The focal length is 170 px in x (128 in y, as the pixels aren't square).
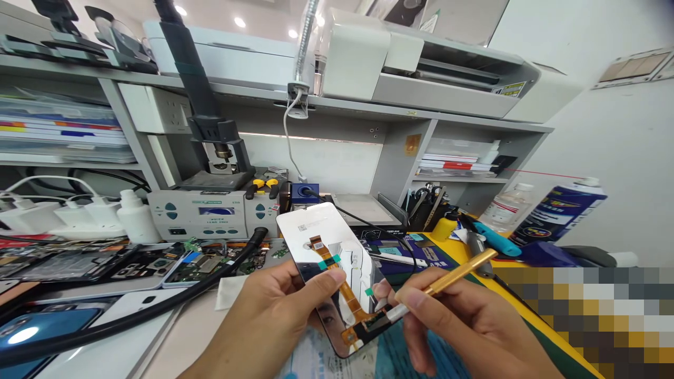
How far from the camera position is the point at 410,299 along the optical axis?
0.13 m

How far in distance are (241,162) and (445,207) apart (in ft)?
1.50

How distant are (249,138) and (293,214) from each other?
0.40 metres

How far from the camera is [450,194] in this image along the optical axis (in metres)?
0.62

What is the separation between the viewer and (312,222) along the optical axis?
194mm

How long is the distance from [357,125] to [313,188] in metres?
0.27

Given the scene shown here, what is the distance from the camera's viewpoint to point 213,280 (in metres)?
0.22

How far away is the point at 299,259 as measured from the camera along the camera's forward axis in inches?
6.55

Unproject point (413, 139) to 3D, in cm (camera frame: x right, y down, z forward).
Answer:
(18.1, -15.2, 38.8)

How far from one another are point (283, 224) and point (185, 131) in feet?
1.05

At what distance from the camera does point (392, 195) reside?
0.48 meters

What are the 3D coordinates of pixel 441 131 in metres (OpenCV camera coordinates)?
(0.307, -0.219, 0.484)

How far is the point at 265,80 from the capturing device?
266 millimetres

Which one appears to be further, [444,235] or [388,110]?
[444,235]

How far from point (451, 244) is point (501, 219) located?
7.59 inches

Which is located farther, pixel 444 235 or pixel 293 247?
pixel 444 235

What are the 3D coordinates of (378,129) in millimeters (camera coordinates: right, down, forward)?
(131, -235, 497)

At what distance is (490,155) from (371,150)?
0.34 m

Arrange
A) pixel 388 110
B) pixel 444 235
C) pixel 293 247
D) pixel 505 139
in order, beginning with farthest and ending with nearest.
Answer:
pixel 505 139, pixel 444 235, pixel 388 110, pixel 293 247

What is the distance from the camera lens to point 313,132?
46.9 centimetres

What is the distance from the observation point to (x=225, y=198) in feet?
0.90

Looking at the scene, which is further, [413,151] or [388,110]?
[413,151]

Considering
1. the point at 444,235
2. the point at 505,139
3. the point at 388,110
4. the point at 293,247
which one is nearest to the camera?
the point at 293,247
